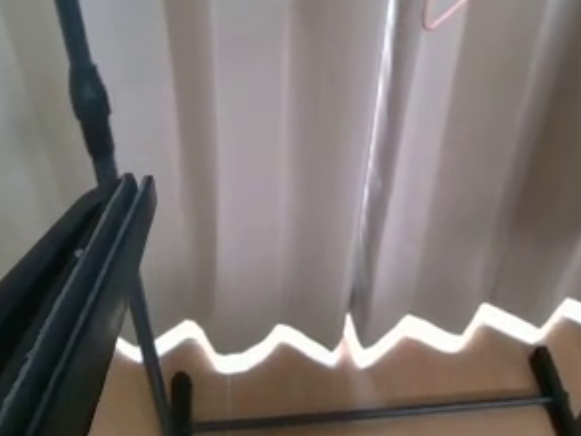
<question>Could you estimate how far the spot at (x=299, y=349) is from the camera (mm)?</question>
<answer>1408 millimetres</answer>
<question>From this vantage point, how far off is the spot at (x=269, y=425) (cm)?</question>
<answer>127 centimetres</answer>
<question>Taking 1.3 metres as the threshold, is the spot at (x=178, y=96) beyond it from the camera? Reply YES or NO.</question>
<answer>NO</answer>
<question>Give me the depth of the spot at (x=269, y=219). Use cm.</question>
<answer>115 centimetres</answer>
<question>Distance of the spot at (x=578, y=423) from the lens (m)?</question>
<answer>1.19 metres</answer>
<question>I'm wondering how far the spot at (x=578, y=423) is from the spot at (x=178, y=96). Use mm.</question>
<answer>934 millimetres</answer>
